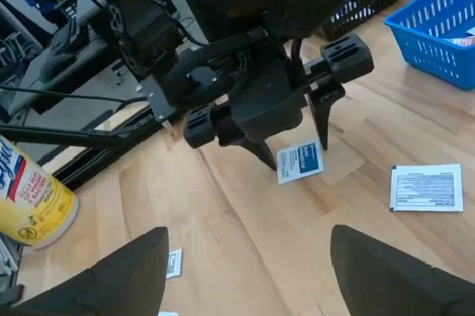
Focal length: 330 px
Operator: Determine if the packet is positioned left of the end effector. Reply YES or NO.
Robot: NO
Operator: Approach-axis distance from fingertips to the packet, please. Give it in millimeters. Reply in plain English.
Robot: 248 millimeters forward.
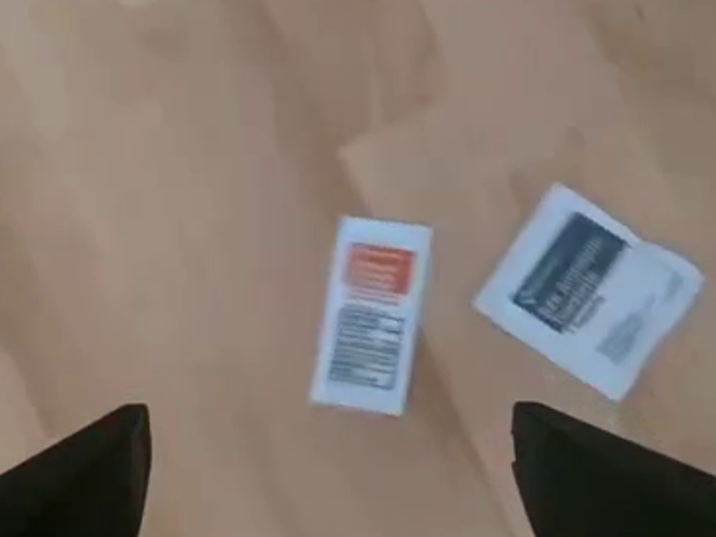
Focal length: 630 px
Operator: Determine if the dark-print packet at (586, 290) is positioned left of the end effector. Reply YES or NO.
Robot: NO
Operator: Approach-axis distance from fingertips to the red-print packet at (370, 312), please. Give it in millimeters. Reply in plain English.
Robot: 108 millimeters forward.
